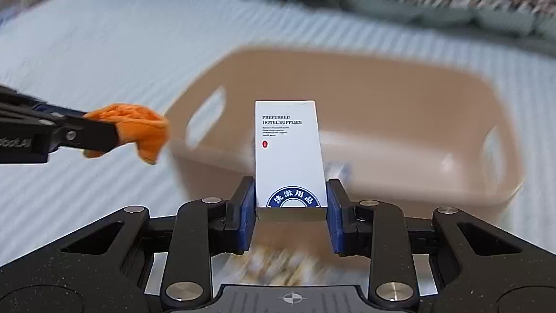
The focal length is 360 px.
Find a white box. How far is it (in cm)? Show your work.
Pixel: (289, 180)
Endpoints: (255, 161), (321, 159)
Size in pixels = sqrt((321 - 255)^2 + (161 - 159)^2) = 66 px
Actual size: about 2.5 cm
Distance from the camera = focal length * actual size / size in pixels = 360 * 2.5 / 66 = 13.6 cm
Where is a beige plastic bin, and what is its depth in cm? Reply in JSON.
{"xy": [422, 137], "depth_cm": 40.6}
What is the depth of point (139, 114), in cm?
17.7
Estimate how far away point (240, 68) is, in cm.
40.9
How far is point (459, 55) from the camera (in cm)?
61.9
